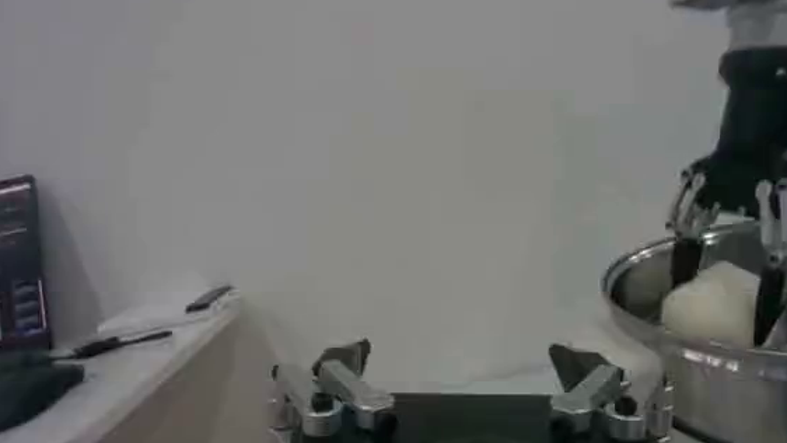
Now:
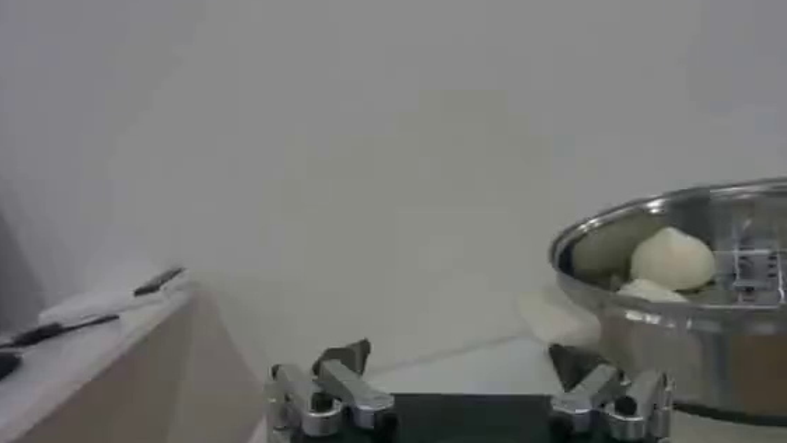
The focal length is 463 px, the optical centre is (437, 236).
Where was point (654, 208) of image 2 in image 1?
[709, 240]
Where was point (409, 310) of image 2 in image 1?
[448, 334]
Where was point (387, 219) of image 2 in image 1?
[429, 243]
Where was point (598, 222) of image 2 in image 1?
[649, 253]
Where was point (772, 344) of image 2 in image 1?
out of view
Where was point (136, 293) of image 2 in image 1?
[188, 310]
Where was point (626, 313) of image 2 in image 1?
[684, 352]
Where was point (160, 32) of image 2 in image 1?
[220, 62]
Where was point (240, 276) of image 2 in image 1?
[284, 296]
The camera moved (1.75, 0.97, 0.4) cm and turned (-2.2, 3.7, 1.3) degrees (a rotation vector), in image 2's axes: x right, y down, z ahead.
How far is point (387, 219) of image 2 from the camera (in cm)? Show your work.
Same point in image 1: (429, 243)
Lens distortion: small
Corrected for the turn = (429, 243) rotated by (2.2, -3.7, -1.3) degrees = (399, 226)
Parallax in x = 399 − 387 = 12 px
Pixels from centre = 399 − 437 = -38 px
Depth = (focal length × move right − pixels from centre × move ahead) ÷ parallax = (463 × 1.75 − (-38) × 0.4) ÷ 12 = (810.25 − (-15.2)) ÷ 12 = 825.45 ÷ 12 = 68.8 cm
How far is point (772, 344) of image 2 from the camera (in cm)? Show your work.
Same point in image 1: out of view, so can't triangulate
Estimated depth ≈ 24.4 cm
